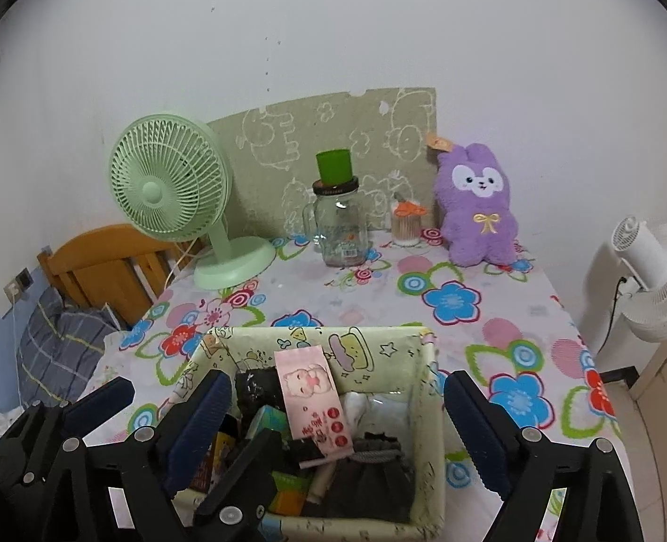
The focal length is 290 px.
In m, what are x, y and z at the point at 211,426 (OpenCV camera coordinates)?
(-0.045, 0.056, 0.088)

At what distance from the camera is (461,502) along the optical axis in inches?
6.33

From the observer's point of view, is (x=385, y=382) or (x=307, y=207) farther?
(x=307, y=207)

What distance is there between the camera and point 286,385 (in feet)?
0.651

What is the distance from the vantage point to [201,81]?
17.91 inches

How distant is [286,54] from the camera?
16.51 inches

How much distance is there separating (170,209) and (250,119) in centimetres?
25.7

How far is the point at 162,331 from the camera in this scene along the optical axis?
414 millimetres

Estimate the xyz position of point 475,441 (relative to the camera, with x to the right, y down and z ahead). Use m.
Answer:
(0.048, 0.056, 0.076)

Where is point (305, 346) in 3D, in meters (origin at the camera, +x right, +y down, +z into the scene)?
(-0.023, 0.063, 0.233)

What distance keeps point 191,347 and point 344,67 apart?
0.526m

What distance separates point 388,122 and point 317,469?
52.3 centimetres

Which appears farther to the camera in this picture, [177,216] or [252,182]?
[252,182]

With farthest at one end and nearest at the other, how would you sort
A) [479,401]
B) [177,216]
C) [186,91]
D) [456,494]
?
[186,91]
[177,216]
[456,494]
[479,401]

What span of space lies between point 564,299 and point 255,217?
81.7 centimetres

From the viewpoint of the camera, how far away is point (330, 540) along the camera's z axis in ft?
0.316

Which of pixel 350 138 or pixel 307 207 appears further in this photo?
pixel 307 207

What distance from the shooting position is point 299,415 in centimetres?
18.2

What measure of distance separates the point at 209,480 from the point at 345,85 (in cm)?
57.8

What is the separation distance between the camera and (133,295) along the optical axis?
78.8cm

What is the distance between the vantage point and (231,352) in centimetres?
25.2

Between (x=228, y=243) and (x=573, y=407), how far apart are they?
0.591 metres

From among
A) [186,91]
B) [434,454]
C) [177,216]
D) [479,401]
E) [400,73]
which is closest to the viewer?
[479,401]
